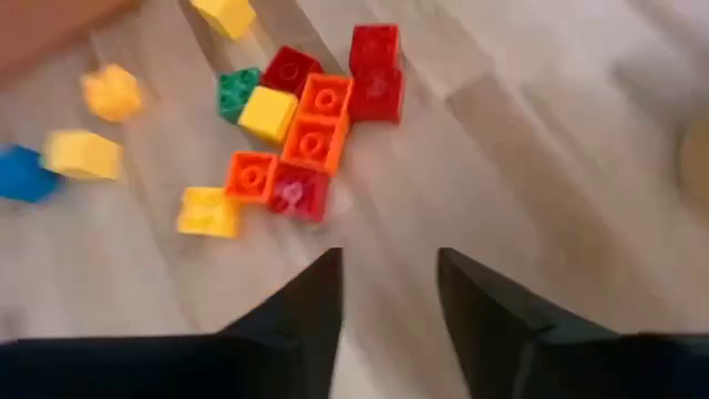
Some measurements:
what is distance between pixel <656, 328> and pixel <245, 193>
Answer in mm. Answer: 250
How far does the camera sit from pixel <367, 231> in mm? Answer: 233
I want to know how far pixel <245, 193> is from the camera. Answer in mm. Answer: 238
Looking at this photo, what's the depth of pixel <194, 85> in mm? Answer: 291
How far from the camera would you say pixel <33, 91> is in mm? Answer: 329
